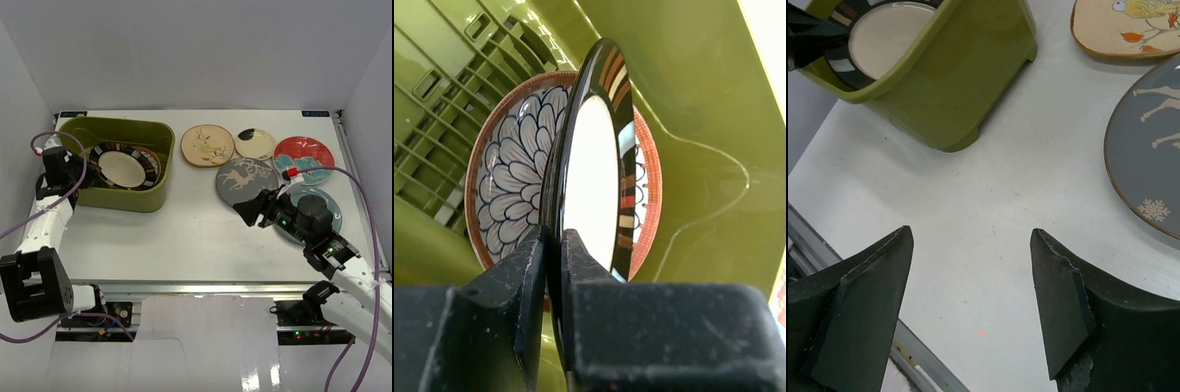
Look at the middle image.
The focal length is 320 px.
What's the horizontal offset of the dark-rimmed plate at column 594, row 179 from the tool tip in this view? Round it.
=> Right: 2 centimeters.
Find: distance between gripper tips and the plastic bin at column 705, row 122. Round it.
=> 21 centimeters.
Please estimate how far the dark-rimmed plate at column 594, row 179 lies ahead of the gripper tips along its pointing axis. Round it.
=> 7 centimeters.
